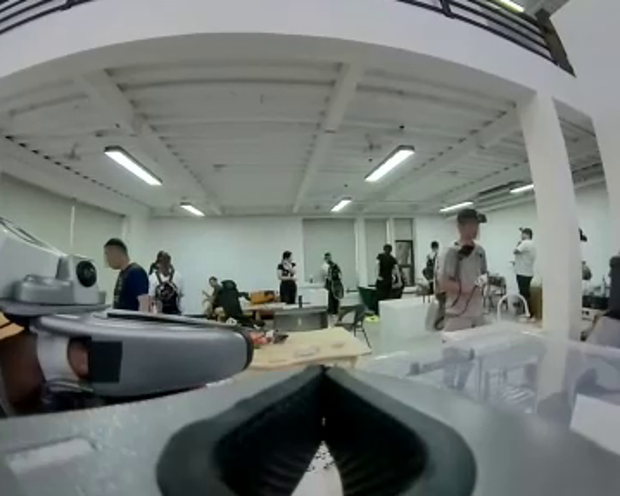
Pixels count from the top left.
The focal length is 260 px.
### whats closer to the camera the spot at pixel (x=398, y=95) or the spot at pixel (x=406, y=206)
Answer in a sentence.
In the comparison between the spot at pixel (x=398, y=95) and the spot at pixel (x=406, y=206), the closer to the camera is the spot at pixel (x=398, y=95).

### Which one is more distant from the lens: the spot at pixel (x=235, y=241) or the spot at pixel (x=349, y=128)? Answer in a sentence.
Between the spot at pixel (x=235, y=241) and the spot at pixel (x=349, y=128), the object deeper in the scene is the spot at pixel (x=235, y=241).

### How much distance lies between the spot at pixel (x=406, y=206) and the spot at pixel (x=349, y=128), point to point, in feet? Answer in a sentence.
The spot at pixel (x=406, y=206) and the spot at pixel (x=349, y=128) sit about 9.5 ft from each other.

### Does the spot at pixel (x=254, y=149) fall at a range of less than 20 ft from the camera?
yes

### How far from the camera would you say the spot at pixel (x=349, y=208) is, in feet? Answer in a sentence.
From where the picture was taken, the spot at pixel (x=349, y=208) is about 17.1 ft away.

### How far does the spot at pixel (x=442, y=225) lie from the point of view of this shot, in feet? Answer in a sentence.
The depth at the spot at pixel (x=442, y=225) is 16.9 ft.

